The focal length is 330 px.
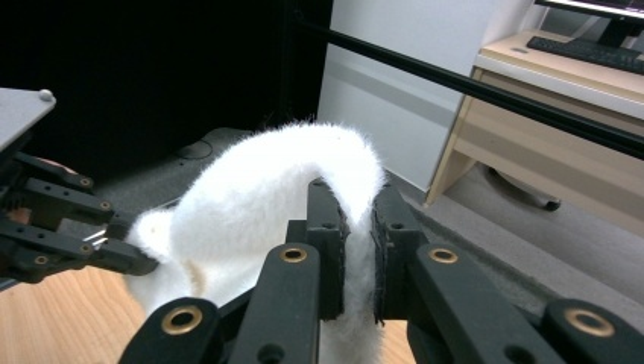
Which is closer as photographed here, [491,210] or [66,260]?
[66,260]

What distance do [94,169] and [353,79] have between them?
4.007ft

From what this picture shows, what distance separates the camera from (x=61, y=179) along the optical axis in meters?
0.221

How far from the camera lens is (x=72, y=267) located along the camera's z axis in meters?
0.203

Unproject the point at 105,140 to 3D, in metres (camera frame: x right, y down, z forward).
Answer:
(-0.917, -0.176, 1.393)

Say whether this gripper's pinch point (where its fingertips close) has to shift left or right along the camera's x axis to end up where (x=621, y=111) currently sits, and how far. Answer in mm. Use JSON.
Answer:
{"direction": "right", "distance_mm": 843}

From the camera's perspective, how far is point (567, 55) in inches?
44.45

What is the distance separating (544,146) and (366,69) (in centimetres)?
77.5

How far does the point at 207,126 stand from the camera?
5.667ft

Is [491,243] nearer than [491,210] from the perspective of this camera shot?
Yes

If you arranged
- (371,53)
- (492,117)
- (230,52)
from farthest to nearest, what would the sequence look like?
1. (230,52)
2. (492,117)
3. (371,53)

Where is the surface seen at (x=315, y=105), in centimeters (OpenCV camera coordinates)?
(-3.1, -38.3, 165.7)

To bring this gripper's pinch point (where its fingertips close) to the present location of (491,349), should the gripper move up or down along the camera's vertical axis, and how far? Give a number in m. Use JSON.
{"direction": "down", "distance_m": 0.017}

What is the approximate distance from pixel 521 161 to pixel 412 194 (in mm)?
498

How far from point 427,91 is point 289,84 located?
1.924 ft

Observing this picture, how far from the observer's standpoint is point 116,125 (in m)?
1.392

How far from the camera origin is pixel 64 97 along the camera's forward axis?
1.203m

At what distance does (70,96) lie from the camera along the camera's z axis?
121.6 centimetres

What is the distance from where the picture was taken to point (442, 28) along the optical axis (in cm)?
116.7

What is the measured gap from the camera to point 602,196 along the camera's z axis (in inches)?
42.77

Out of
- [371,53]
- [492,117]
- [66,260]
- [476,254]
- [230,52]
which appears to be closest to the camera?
[66,260]

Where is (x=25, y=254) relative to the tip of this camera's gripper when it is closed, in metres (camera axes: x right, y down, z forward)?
(-0.174, 0.034, 0.070)

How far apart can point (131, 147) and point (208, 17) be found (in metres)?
0.678

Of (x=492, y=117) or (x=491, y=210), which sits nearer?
(x=492, y=117)

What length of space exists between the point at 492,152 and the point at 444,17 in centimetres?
53.6

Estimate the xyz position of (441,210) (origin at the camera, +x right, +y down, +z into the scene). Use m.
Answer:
(0.561, 0.133, 1.544)

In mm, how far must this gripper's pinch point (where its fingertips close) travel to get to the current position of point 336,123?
1677
